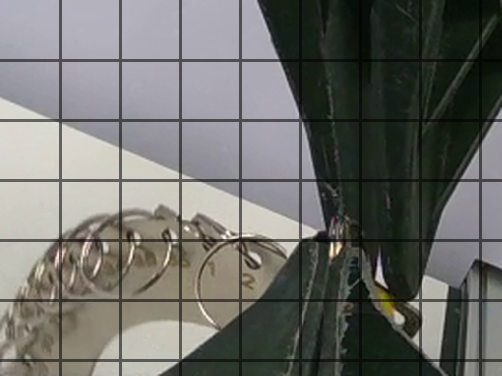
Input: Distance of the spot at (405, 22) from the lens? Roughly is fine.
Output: The spot at (405, 22) sits about 156 millimeters away.
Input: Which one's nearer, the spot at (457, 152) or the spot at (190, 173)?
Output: Pretty sure it's the spot at (457, 152).
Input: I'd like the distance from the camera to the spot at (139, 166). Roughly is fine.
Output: About 724 millimeters.
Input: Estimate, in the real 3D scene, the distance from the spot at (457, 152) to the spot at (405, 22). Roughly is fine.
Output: approx 49 millimeters
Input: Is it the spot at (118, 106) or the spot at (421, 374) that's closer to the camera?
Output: the spot at (421, 374)
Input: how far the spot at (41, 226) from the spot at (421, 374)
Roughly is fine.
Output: Straight line: 558 millimeters.
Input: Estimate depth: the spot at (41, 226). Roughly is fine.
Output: 606 millimeters or so.
